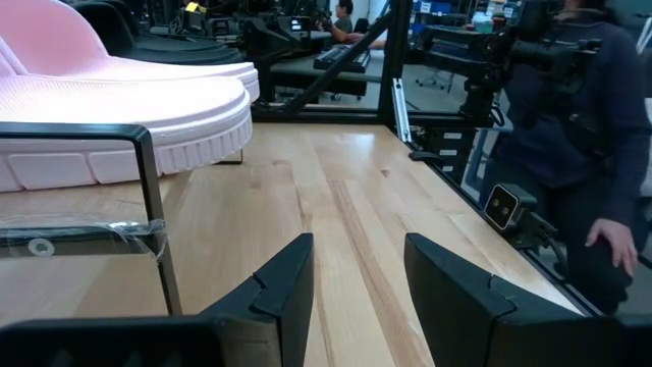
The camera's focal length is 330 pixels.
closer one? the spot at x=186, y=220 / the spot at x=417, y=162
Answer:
the spot at x=186, y=220
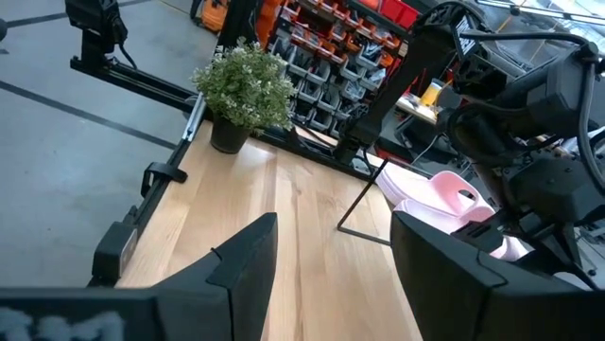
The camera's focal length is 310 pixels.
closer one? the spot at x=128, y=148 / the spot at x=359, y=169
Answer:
the spot at x=359, y=169
